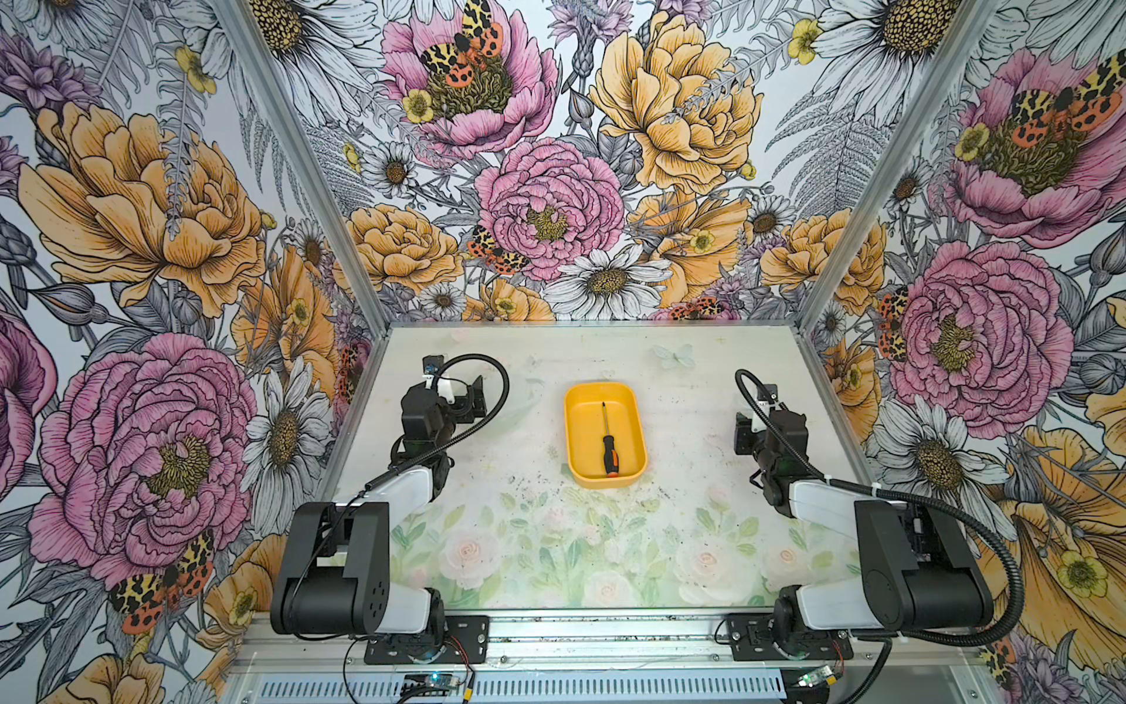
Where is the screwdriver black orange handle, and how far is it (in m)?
(611, 464), 0.930 m
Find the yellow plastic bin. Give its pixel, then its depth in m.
(587, 424), 1.044 m
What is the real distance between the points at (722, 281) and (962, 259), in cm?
49.6
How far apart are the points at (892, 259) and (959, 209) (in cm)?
17.1
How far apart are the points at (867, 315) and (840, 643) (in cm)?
68.5
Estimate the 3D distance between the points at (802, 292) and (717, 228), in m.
0.349
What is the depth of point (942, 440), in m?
0.819
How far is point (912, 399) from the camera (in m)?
0.888
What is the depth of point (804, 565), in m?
0.837
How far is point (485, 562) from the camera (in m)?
0.840
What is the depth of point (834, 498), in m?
0.580
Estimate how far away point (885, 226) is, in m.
0.963
